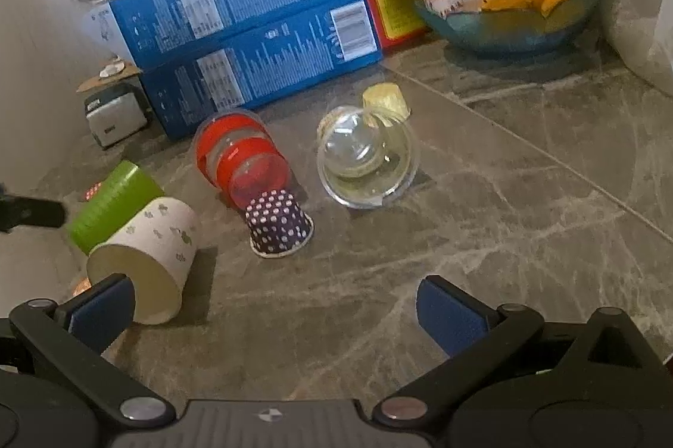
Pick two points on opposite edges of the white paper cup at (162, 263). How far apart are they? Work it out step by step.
Real span ≈ 5.7 cm
Opposite edges: (121, 228), (185, 284)
Span in pixels = sqrt((185 - 121)^2 + (284 - 228)^2) = 85 px
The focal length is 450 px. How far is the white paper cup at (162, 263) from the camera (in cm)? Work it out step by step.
Depth = focal length * real span / span in pixels = 450 * 5.7 / 85 = 30.2 cm
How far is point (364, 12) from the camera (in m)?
0.552
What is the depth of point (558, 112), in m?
0.336
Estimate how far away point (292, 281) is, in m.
0.294
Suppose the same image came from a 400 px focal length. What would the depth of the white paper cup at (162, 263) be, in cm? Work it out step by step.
Depth = focal length * real span / span in pixels = 400 * 5.7 / 85 = 26.8 cm
